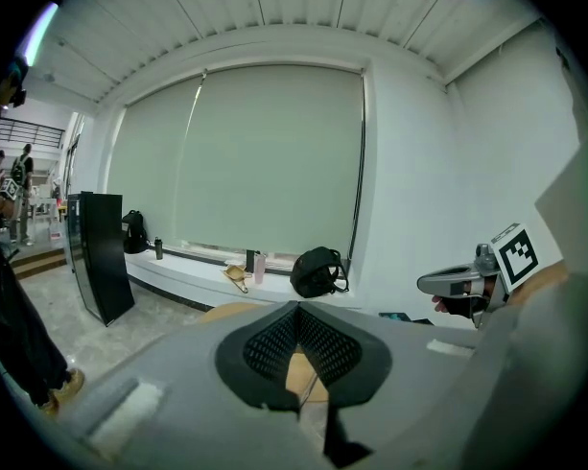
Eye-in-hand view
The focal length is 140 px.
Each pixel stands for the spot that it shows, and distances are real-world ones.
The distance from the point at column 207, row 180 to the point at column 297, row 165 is 32.6 in.
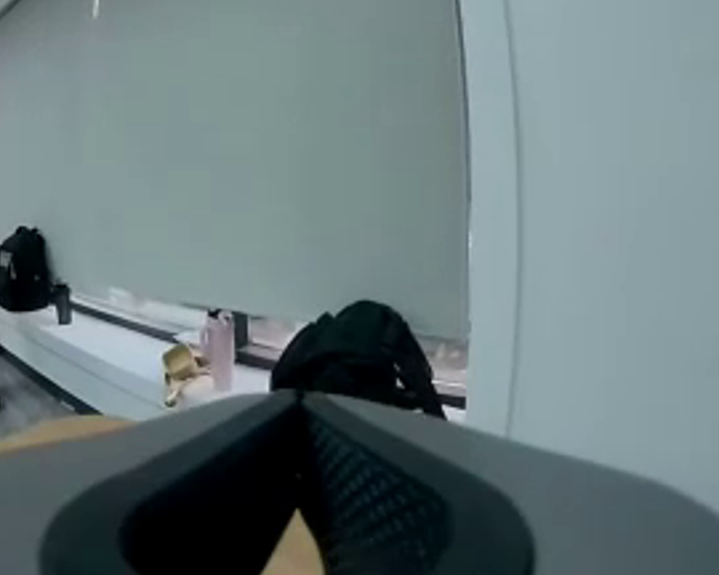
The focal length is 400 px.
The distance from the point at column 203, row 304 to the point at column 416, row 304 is 31.5 in.
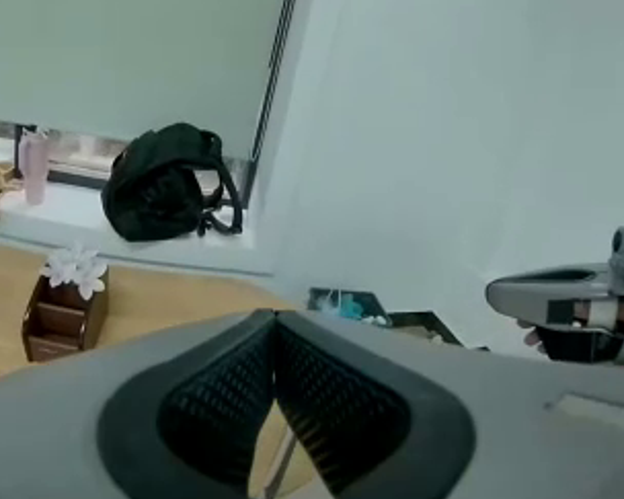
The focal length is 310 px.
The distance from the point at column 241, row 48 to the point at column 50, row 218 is 34.3 in.
